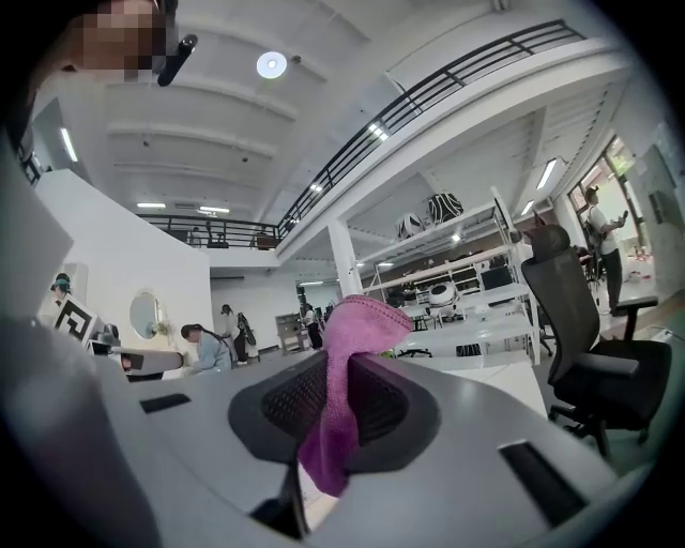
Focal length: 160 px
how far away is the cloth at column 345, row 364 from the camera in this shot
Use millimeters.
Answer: 97
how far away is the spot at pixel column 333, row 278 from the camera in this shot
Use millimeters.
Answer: 6119
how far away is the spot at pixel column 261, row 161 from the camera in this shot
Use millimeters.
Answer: 4238
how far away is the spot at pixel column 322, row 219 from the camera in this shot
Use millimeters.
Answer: 2804
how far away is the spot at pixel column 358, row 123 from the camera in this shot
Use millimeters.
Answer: 2842
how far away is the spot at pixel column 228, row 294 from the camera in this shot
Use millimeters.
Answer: 3968
